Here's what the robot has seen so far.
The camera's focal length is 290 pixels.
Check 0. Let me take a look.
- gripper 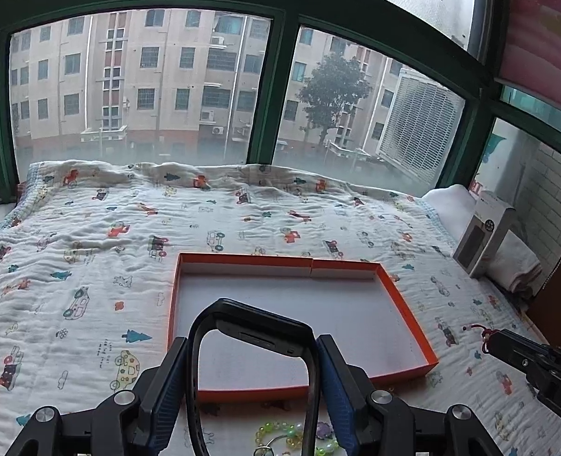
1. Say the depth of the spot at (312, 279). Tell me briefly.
15.8 inches, roughly.
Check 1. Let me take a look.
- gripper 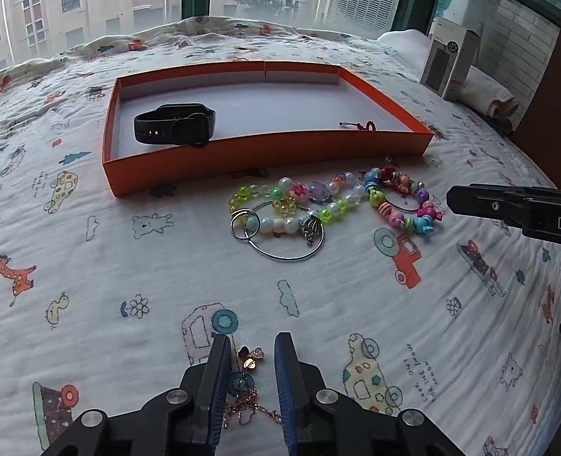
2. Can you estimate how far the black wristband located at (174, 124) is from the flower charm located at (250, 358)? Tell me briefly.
Somewhere around 5.3 inches.
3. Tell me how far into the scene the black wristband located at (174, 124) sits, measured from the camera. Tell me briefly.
About 6.1 inches.
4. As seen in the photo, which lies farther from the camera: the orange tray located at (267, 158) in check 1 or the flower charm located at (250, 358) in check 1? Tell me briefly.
That would be the orange tray.
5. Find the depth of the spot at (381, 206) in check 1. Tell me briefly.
Roughly 7.6 inches from the viewpoint.
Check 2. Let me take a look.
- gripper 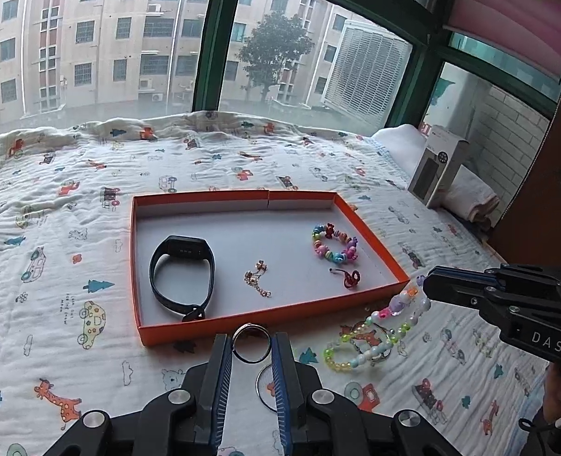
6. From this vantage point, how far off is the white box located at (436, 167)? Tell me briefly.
Somewhere near 21.5 inches.
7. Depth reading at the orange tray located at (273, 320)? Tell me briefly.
That's 9.8 inches.
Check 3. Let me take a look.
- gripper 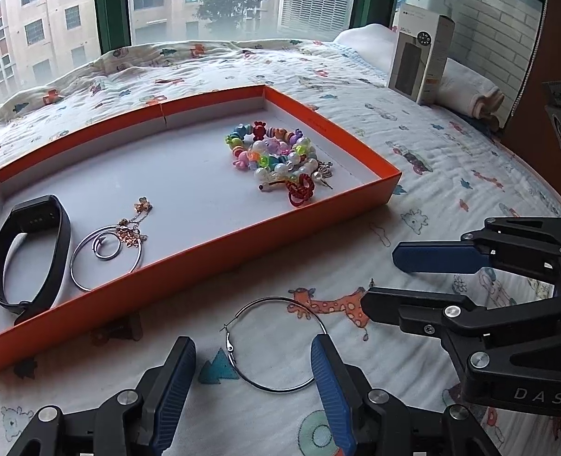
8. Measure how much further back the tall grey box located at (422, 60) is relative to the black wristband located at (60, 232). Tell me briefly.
By about 9.3 inches.
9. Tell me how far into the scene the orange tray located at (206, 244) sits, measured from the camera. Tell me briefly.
Approximately 4.9 inches.
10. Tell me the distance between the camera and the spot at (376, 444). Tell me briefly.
It's roughly 2.3 inches from the lens.
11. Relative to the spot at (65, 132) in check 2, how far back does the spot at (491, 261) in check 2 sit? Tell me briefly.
My estimate is 2.9 inches.
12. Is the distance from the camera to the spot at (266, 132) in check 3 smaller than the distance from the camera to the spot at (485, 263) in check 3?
No.
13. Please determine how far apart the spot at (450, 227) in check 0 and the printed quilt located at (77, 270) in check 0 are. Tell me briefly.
It's about 31.7 inches.
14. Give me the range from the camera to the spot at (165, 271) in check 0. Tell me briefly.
Around 13.9 inches.
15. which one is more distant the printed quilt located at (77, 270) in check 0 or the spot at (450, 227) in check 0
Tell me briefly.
The spot at (450, 227) in check 0 is farther.
